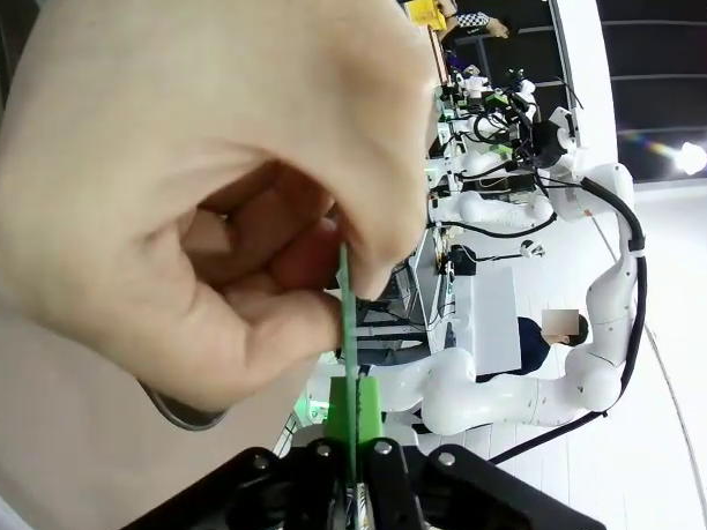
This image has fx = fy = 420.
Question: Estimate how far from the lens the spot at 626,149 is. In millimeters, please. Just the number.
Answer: 4374

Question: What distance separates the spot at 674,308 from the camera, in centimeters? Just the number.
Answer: 283

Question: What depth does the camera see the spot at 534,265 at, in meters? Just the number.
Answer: 4.03

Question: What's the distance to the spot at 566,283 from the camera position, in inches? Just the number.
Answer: 144

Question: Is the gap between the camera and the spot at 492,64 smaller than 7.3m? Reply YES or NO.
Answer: YES.

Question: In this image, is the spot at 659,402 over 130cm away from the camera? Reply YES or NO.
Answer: YES.

